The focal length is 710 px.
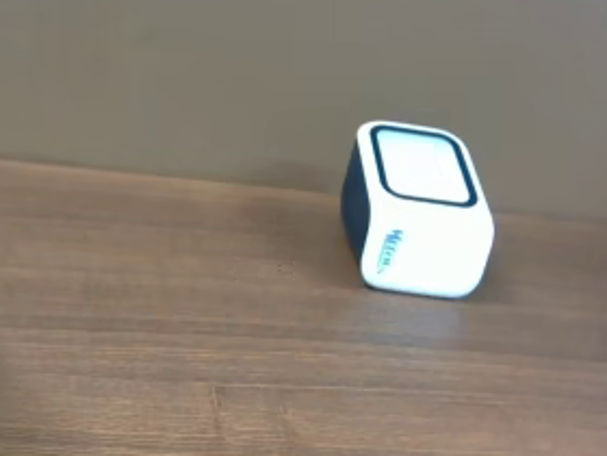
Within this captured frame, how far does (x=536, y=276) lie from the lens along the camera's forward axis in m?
0.604

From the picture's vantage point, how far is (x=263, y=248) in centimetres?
54.0

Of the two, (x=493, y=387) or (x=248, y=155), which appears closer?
(x=493, y=387)

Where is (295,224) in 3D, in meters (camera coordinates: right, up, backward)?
(-0.009, 0.002, -0.592)

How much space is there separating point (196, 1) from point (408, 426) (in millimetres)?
359

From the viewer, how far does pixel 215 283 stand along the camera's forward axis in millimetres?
479

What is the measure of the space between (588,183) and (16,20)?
1.766 ft

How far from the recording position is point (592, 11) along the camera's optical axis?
2.101 ft

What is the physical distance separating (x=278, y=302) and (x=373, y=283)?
3.09 inches

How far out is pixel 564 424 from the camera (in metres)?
0.435

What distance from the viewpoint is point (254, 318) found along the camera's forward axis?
0.455 meters

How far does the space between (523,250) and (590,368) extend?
0.162 metres

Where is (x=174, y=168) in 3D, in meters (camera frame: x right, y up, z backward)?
(-0.116, 0.053, -0.625)

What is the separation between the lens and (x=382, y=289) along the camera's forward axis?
0.525 meters

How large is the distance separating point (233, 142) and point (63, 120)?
0.149 metres

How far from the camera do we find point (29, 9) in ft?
1.744

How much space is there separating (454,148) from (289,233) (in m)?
0.140

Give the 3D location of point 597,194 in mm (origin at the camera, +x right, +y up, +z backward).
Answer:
(270, 30, -734)

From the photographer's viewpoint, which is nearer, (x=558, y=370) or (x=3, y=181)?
(x=558, y=370)

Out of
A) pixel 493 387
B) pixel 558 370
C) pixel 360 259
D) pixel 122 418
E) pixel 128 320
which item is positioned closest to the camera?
pixel 122 418

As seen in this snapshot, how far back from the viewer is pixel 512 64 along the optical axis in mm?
648

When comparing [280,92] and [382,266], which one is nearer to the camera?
[382,266]

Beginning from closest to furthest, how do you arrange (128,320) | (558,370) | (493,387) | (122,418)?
(122,418) → (128,320) → (493,387) → (558,370)
